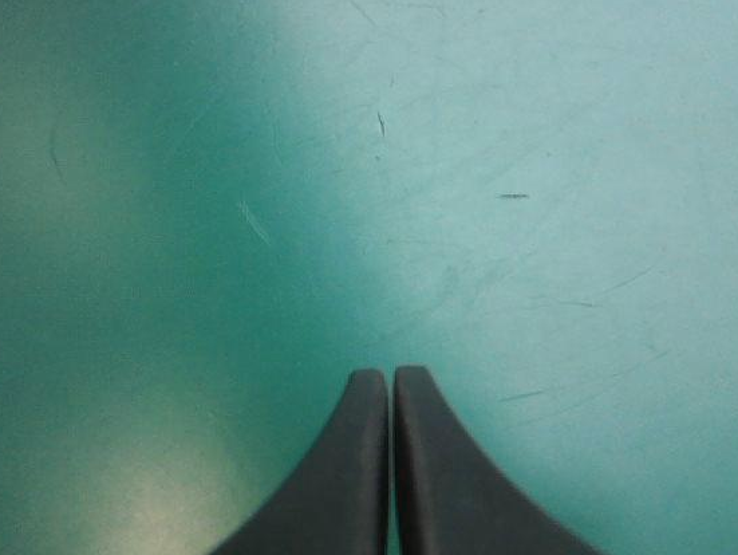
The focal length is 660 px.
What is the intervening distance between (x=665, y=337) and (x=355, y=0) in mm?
149

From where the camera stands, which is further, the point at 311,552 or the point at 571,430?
the point at 571,430

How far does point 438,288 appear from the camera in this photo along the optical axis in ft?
0.678

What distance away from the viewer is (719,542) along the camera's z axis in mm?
185

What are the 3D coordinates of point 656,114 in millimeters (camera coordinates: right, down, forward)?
(91, -52, 207)

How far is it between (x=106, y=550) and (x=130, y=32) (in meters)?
0.171

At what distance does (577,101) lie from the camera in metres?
0.211

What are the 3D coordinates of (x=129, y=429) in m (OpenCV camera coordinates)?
(-0.074, 0.047, 0.212)

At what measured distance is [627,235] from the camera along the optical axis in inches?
7.94

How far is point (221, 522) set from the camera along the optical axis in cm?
20.4

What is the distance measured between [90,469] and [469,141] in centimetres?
15.7

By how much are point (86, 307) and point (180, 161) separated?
0.057 m

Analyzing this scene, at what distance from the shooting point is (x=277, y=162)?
220 millimetres

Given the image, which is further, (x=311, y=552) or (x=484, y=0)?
(x=484, y=0)

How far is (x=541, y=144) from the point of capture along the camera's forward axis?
8.26 inches

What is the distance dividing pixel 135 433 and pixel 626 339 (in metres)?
0.152

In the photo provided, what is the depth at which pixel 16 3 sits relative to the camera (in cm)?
24.4

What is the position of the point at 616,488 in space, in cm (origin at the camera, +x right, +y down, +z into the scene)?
(7.0, 6.0, 19.1)

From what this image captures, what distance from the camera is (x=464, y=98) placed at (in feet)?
0.708

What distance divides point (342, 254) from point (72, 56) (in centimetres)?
12.3
